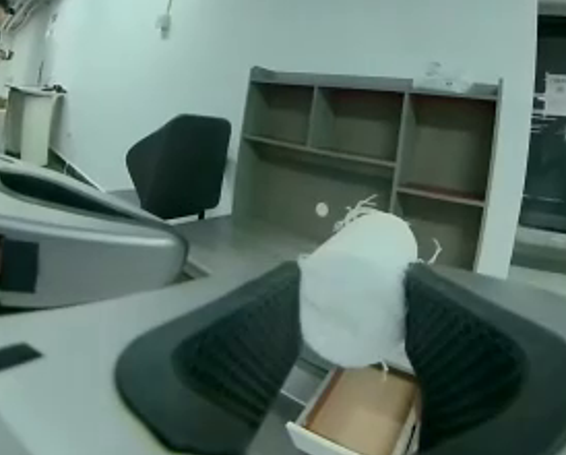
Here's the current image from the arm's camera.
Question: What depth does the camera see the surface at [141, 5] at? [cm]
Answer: 183.6

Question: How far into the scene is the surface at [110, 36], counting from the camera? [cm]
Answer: 218.7

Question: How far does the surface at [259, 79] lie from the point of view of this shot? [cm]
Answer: 106.1

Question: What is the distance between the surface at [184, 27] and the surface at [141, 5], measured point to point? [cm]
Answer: 73.0

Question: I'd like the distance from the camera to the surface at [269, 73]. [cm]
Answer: 108.6

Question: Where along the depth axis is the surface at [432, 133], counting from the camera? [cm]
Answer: 82.4

